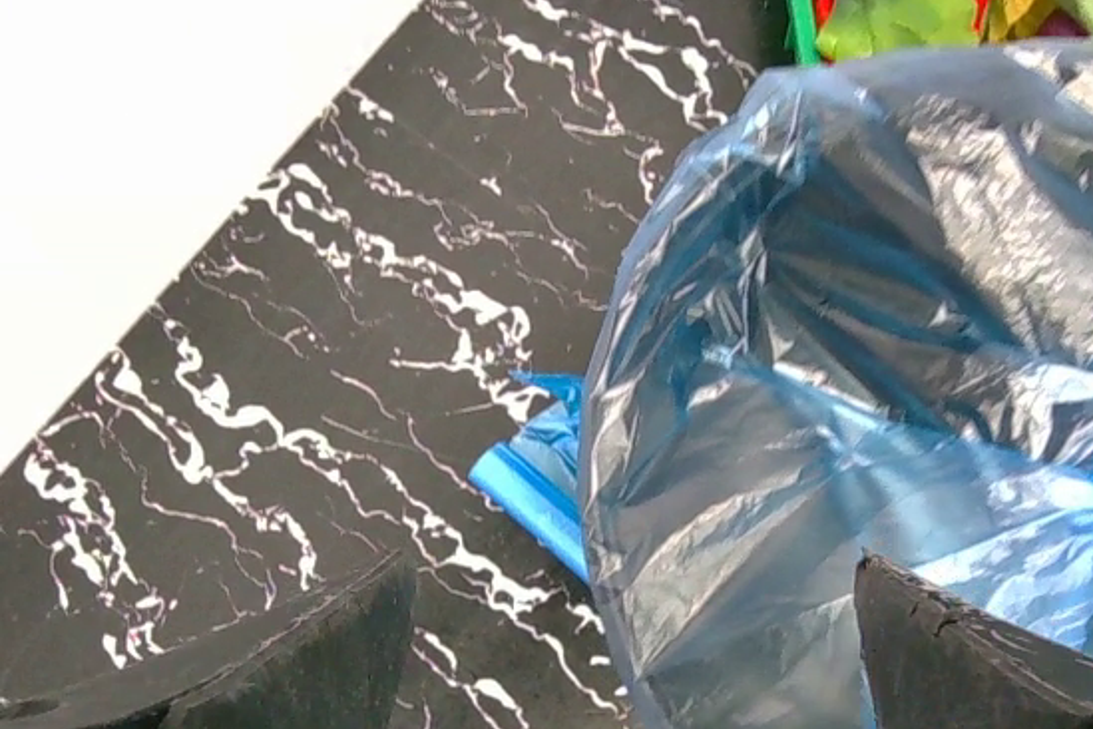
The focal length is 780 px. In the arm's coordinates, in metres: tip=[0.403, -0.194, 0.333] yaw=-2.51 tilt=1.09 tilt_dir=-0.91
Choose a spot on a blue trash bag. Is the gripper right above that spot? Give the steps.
Blue trash bag: at (940, 315)
Spot straight below the gripper: (641, 590)
Error right in the picture ≈ 0.082 m
Error up in the picture ≈ 0.076 m
Picture right, in the arm's axes = (cos(yaw), sin(yaw)) = (cos(-2.51), sin(-2.51)) = (-0.807, -0.590)
Picture up, in the arm's axes = (-sin(yaw), cos(yaw)) = (0.590, -0.807)
Move = error right × picture right + error up × picture up = 0.082 × (-0.807, -0.590) + 0.076 × (0.590, -0.807) = (-0.021, -0.110) m
New position = tip + move = (0.403, -0.194) + (-0.021, -0.110) = (0.382, -0.304) m
Distance to move = √((-0.021)² + (-0.110)²) = 0.112 m
Lined up (within 0.02 m)? 0.112 ≥ 0.02, so no
